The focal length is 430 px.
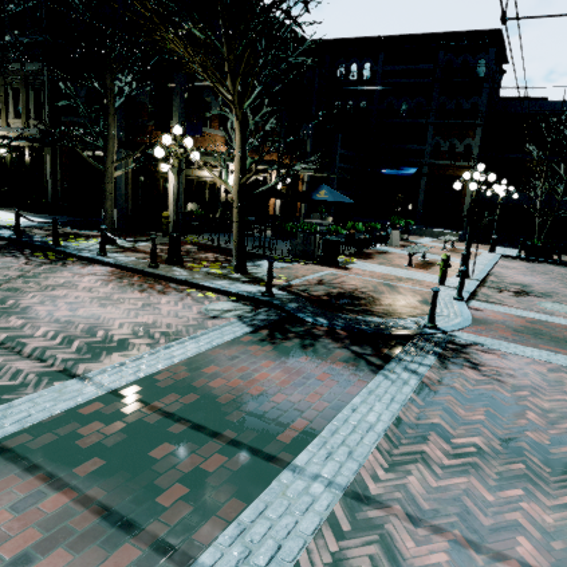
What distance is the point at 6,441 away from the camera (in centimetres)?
444

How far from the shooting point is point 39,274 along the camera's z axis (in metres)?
10.8

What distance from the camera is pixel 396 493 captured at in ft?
12.8

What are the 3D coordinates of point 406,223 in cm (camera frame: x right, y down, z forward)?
(662, -320, 2213)

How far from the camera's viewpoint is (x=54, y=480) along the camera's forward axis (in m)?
3.94

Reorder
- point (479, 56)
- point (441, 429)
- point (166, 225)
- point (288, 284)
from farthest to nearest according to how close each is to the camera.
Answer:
point (479, 56)
point (166, 225)
point (288, 284)
point (441, 429)

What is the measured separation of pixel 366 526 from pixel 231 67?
873cm

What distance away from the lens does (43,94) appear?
19.5m

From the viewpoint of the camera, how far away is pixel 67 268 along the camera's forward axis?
1148 centimetres

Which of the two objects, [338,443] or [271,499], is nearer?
[271,499]

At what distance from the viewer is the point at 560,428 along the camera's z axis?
5128 millimetres

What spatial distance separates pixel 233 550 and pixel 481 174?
13231 mm

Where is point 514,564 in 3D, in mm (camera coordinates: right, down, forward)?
(1780, 2161, 3179)

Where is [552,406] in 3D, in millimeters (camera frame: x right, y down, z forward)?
(3766, 1719, 5662)

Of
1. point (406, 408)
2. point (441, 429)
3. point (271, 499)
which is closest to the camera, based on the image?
point (271, 499)

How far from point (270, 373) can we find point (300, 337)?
1.62 metres

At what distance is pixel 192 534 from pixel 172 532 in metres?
0.15

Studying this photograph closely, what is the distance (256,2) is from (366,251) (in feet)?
36.5

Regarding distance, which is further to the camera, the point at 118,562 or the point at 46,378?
the point at 46,378

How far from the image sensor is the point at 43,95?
63.9 ft

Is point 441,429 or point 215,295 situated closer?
point 441,429

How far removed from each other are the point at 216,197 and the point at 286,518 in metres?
16.8

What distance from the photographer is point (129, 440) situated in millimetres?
4532
